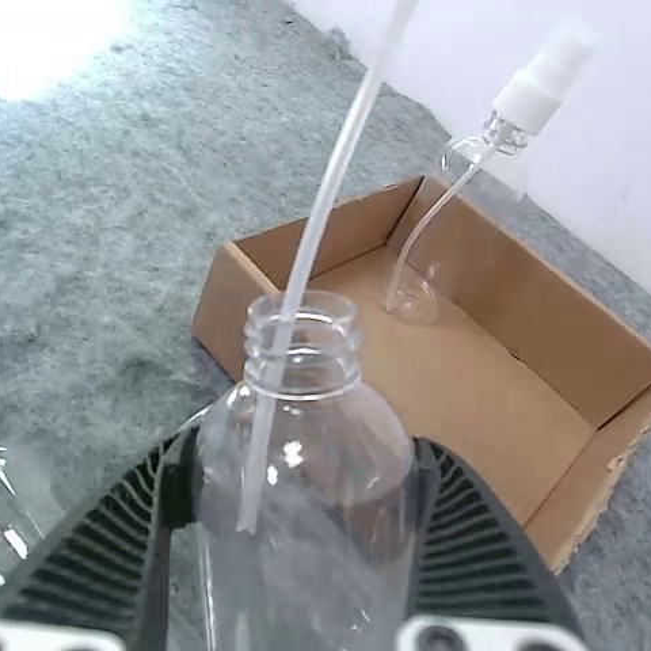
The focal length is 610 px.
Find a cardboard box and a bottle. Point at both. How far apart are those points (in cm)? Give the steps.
Cardboard box: pixel (529, 380), depth ~ 29.5 cm
Bottle: pixel (312, 582), depth ~ 11.1 cm
Difference in the image plane ~ 11.3 cm
Depth difference = 29.5 - 11.1 = 18.4 cm
Straight-line distance = sqrt(difference in the image plane**2 + depth difference**2) = sqrt(11.3**2 + 18.4**2) = 21.6 cm
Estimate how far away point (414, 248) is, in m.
0.285
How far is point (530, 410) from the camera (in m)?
0.284
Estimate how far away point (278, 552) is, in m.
0.110
